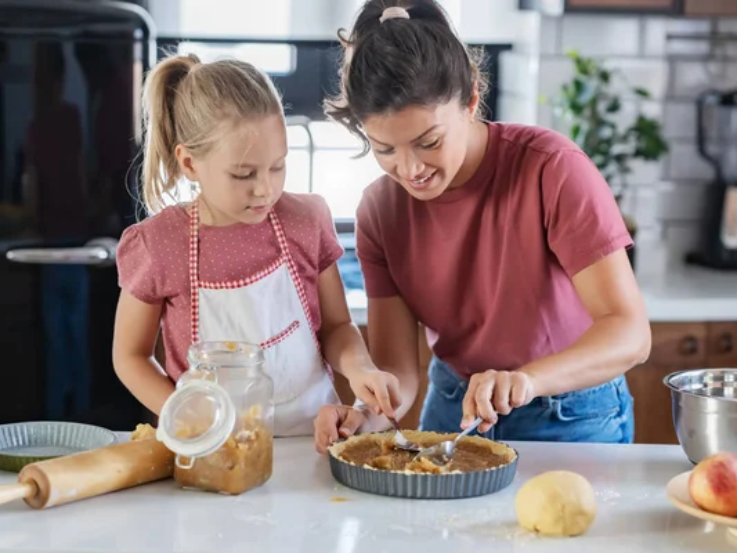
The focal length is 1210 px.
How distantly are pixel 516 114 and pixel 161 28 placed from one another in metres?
1.01

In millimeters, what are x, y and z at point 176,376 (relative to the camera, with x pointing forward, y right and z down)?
(1881, -298, 156)

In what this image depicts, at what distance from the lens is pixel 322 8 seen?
334cm

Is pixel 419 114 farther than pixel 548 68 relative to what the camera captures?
No

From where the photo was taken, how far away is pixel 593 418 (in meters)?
1.98

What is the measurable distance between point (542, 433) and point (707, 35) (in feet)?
6.21

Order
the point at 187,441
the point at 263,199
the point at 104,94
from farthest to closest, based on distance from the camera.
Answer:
the point at 104,94
the point at 263,199
the point at 187,441

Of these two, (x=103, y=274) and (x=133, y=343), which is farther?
(x=103, y=274)

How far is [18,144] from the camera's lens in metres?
2.82

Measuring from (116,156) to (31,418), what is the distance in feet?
2.16

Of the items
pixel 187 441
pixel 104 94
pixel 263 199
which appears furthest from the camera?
pixel 104 94

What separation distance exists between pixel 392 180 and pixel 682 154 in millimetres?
1747

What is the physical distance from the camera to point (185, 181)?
2114 mm

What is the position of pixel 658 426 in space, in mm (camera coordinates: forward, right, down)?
(3051, 730, 377)

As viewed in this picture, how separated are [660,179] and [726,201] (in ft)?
0.70

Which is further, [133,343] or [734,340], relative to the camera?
[734,340]

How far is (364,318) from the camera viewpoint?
2885mm

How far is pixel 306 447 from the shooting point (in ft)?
5.69

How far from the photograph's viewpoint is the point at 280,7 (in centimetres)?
333

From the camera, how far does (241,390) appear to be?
148cm

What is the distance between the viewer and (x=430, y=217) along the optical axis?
1.95 m

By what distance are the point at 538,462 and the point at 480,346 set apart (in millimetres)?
324

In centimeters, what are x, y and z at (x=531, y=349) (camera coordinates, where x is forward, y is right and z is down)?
(191, 26, 11)
